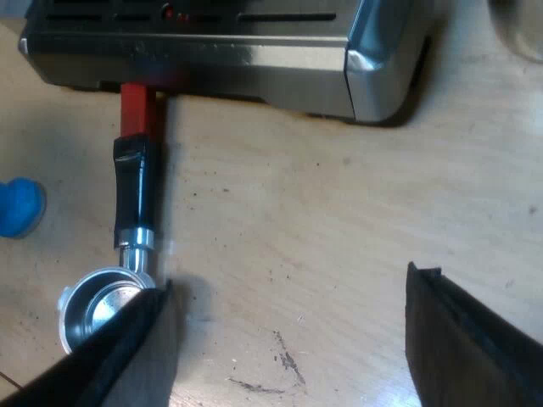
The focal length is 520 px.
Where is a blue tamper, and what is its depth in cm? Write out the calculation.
Position in the image: (19, 206)
Edge pixels: (23, 177), (23, 236)
Span in pixels = 236 − 177 = 59 px
Actual span ≈ 4.8 cm
Distance = focal length × actual span ÷ span in pixels = 520 × 4.8 ÷ 59 = 42.3 cm
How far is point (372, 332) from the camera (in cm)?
26.9
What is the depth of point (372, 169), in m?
0.30
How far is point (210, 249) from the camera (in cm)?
33.3
